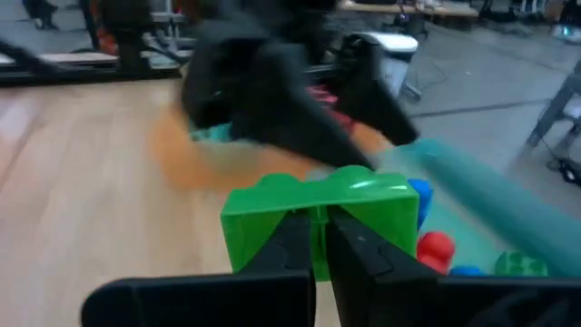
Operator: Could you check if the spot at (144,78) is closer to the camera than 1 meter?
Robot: Yes
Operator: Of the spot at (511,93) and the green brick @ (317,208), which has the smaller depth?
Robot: Between the spot at (511,93) and the green brick @ (317,208), the lens is nearest to the green brick @ (317,208).
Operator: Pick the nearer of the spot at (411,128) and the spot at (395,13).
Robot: Checking the spot at (411,128) against the spot at (395,13), the one with less depth is the spot at (411,128).
